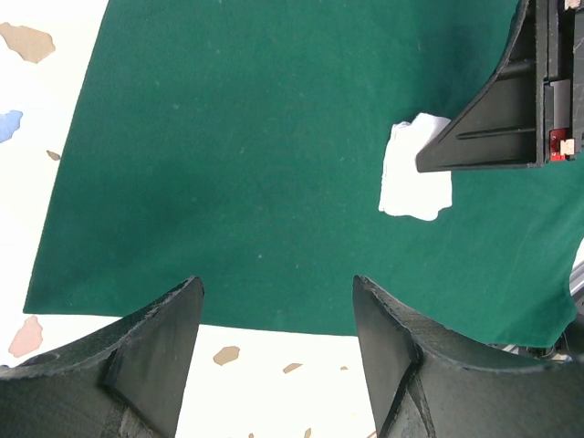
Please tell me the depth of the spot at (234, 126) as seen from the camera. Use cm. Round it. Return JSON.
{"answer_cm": 21}

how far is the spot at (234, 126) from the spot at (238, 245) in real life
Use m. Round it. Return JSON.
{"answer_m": 0.07}

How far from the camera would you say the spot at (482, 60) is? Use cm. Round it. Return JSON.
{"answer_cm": 30}

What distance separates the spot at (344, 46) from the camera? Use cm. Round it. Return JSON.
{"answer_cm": 23}

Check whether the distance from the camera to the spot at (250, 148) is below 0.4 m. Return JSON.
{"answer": true}

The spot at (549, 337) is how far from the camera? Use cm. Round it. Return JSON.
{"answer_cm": 49}

